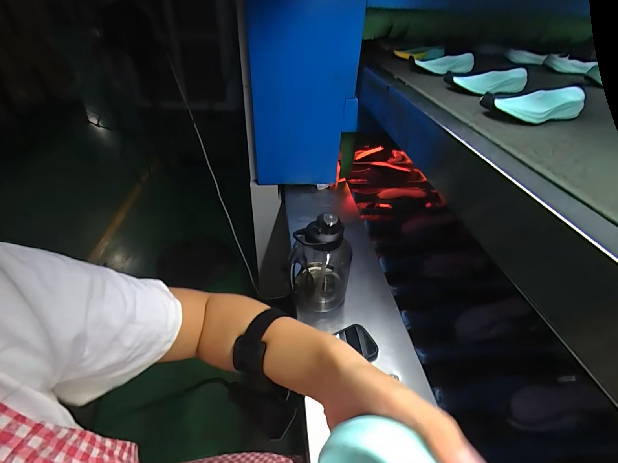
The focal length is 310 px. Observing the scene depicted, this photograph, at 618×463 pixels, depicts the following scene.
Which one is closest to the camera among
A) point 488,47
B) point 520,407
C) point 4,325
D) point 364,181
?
point 4,325

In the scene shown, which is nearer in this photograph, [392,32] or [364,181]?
[392,32]

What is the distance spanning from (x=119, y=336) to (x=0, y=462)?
0.277 feet

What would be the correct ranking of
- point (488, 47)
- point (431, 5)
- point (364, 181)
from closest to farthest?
point (431, 5) → point (488, 47) → point (364, 181)

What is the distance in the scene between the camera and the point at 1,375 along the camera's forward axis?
0.490ft

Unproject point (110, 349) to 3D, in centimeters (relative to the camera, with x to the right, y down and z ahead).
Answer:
(-14.1, 8.4, 21.8)

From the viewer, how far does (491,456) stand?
55.1 centimetres

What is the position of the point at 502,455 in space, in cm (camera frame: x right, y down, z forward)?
(34.8, 40.4, 55.1)

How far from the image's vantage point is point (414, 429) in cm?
16.5

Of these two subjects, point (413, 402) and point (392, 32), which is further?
point (392, 32)

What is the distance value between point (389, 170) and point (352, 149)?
0.32 metres

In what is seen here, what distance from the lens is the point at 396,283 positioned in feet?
2.81

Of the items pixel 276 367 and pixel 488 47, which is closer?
pixel 276 367

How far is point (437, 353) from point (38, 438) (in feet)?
2.37

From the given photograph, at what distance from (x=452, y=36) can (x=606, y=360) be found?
1.01m

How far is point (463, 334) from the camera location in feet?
2.31

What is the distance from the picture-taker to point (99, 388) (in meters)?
0.25

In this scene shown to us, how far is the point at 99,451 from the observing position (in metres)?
0.20

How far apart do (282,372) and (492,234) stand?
531 millimetres

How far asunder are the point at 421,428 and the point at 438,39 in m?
1.22

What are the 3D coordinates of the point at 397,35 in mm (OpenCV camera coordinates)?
(268, -597, 934)

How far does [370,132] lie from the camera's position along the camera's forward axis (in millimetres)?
983

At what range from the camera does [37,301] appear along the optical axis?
16.7 centimetres
